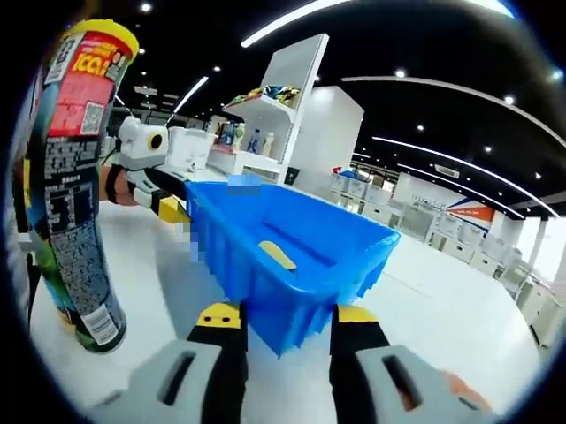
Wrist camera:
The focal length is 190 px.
Q: Between the spot at (356, 76) and the spot at (340, 253), which is nearer the lens?
A) the spot at (340, 253)
B) the spot at (356, 76)
A: A)
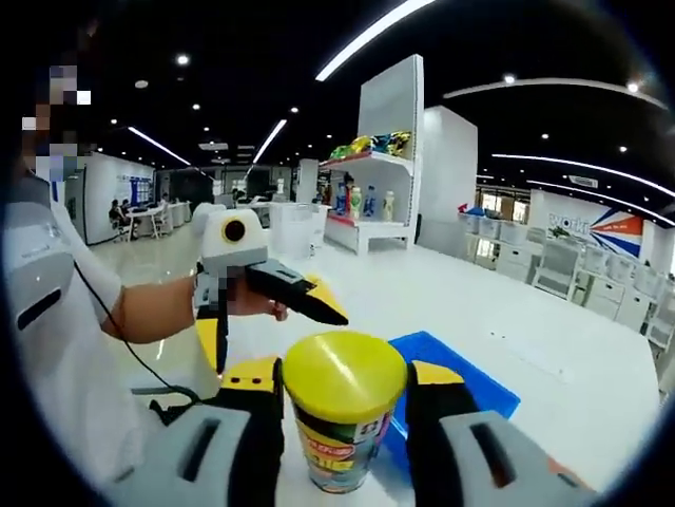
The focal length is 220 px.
Q: Between the spot at (160, 232) and the spot at (253, 367), which is nearer the lens?
A) the spot at (253, 367)
B) the spot at (160, 232)
A: A)
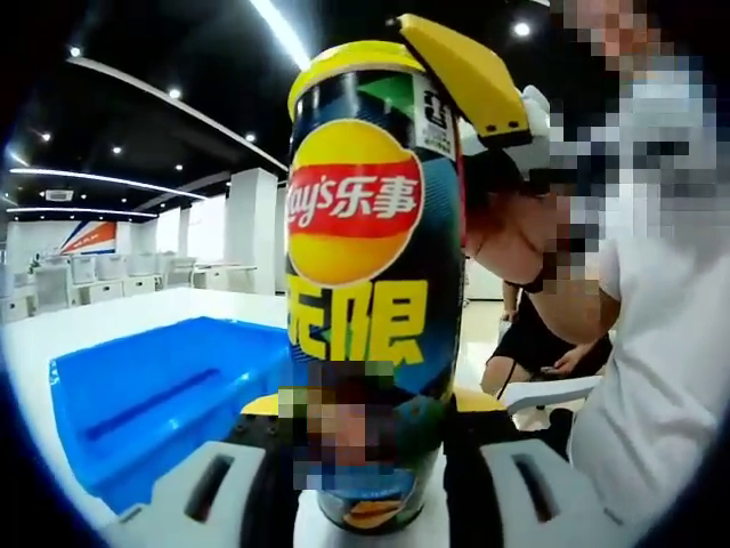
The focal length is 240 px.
Q: Between the spot at (270, 195) and the spot at (502, 209), which is nearer the lens?
A) the spot at (270, 195)
B) the spot at (502, 209)
A: B)
